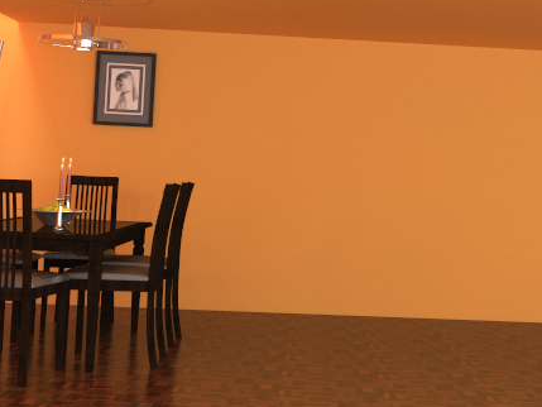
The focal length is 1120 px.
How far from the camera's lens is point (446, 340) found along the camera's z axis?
19.9ft

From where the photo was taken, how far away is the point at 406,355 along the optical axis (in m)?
5.53

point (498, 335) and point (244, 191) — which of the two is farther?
point (244, 191)

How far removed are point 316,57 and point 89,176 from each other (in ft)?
5.25

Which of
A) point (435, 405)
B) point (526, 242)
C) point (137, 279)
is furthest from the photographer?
point (526, 242)

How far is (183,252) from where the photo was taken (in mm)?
7040

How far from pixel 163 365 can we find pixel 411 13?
6.97 feet

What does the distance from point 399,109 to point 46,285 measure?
2.97 meters

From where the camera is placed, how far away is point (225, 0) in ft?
18.4

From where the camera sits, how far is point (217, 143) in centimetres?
701

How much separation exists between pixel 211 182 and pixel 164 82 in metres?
0.68

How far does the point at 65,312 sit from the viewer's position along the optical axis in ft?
16.2

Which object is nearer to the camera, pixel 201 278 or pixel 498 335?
pixel 498 335

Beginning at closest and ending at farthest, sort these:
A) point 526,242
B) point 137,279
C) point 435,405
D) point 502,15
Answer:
point 435,405 → point 137,279 → point 502,15 → point 526,242

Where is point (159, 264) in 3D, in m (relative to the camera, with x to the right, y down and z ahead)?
(-0.49, 0.27, 5.18)

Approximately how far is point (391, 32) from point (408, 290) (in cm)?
164

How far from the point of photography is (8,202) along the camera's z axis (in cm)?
452

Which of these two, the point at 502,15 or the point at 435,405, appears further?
the point at 502,15

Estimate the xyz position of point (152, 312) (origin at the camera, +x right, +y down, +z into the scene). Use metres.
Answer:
(-0.51, 0.47, 5.01)

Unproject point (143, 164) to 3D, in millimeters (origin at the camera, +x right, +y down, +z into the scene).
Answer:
(-777, -241, 7035)

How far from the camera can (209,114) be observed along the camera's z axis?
7.01 metres

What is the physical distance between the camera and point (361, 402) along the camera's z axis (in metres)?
4.39

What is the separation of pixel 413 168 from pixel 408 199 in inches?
7.6
